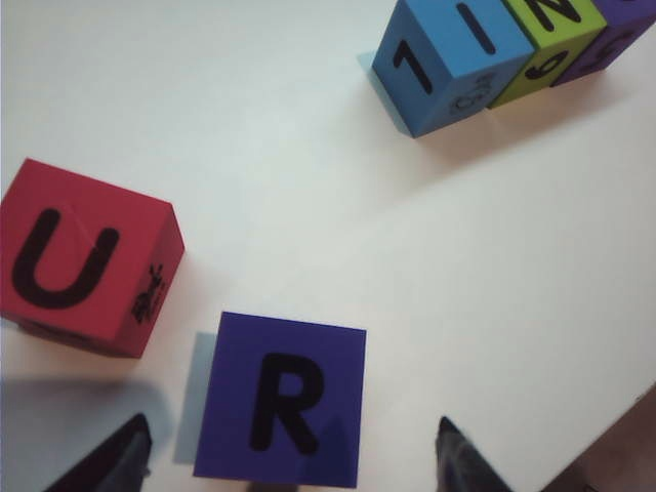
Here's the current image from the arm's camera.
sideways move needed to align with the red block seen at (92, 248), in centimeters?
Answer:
7.2 cm left.
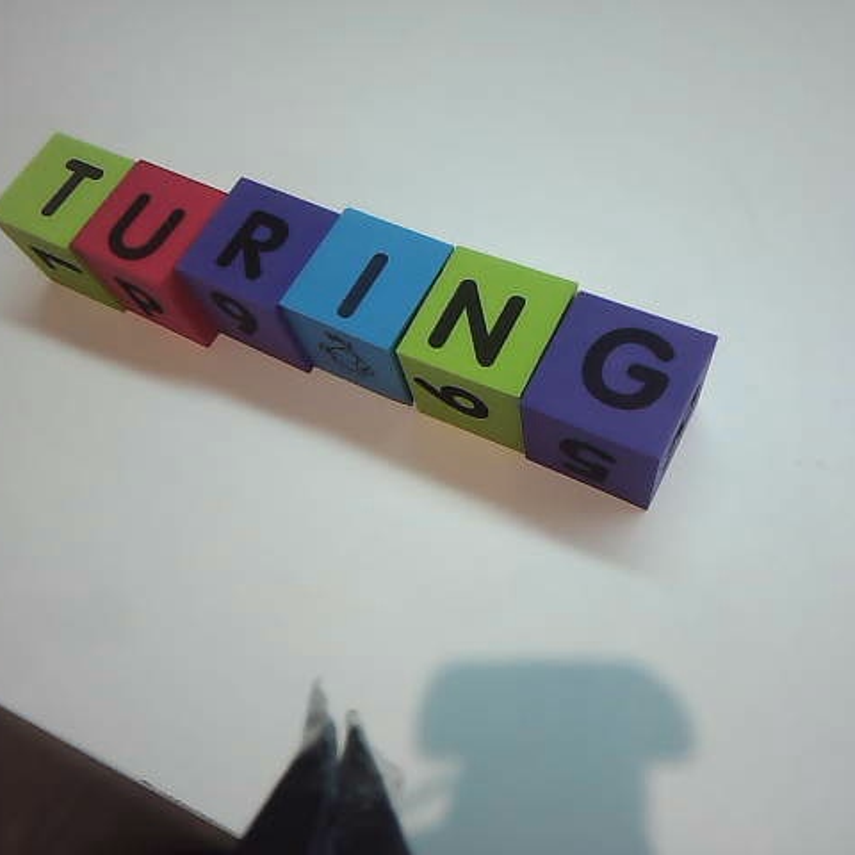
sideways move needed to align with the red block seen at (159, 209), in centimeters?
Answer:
10.4 cm left.
